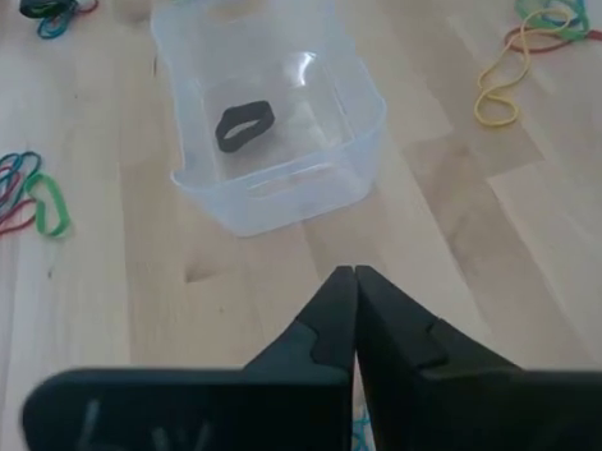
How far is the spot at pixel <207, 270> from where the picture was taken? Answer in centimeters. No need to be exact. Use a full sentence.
The spot at pixel <207, 270> lies at roughly 31 cm from the camera.
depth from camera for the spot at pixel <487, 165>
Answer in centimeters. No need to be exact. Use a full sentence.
The spot at pixel <487, 165> is at a depth of 31 cm.
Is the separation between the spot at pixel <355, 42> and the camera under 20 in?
yes
